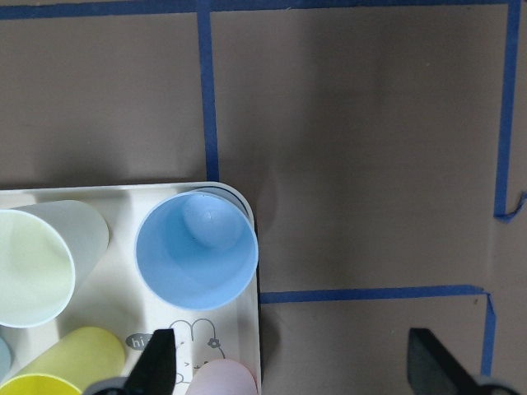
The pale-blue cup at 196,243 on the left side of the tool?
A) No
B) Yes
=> B
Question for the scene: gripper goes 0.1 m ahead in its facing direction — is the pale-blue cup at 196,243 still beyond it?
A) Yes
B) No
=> A
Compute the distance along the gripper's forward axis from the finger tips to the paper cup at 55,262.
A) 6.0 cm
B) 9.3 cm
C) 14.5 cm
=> C
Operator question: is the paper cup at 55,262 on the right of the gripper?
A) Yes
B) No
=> B
